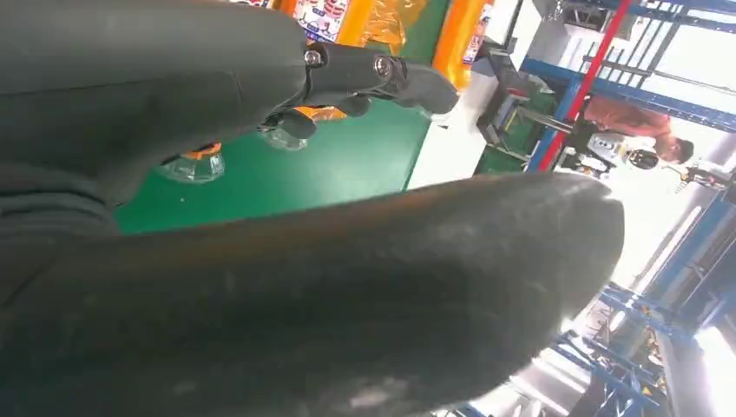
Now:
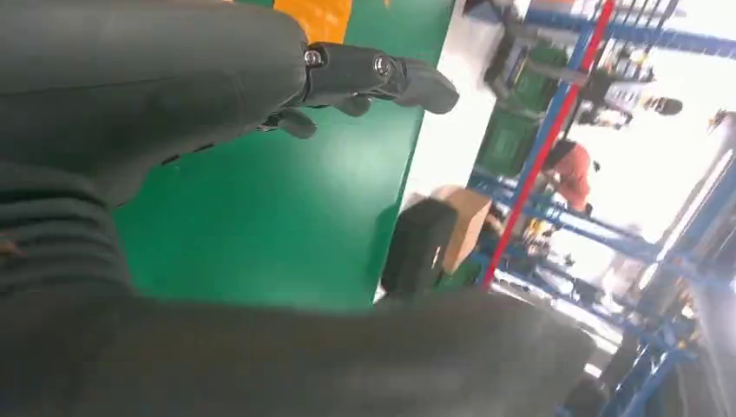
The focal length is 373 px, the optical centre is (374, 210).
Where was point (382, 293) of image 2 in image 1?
hidden
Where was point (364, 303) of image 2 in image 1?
hidden
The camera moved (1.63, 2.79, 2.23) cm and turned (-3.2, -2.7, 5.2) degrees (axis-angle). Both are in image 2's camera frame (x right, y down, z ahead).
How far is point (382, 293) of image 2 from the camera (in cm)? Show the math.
Match in image 1: hidden, so can't triangulate
Depth by eye: about 106.6 cm
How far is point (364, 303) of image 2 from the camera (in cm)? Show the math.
Match in image 1: hidden, so can't triangulate
Depth by eye: about 96.7 cm
